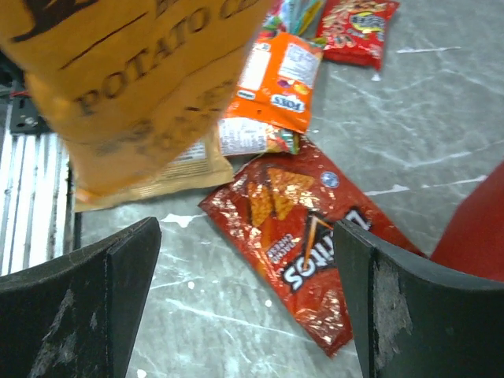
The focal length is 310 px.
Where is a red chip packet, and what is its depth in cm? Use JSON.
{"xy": [282, 204], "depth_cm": 38.4}
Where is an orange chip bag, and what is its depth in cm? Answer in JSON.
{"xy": [277, 80], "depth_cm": 40.3}
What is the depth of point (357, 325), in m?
0.113
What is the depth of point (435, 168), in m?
0.425
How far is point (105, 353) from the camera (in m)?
0.096
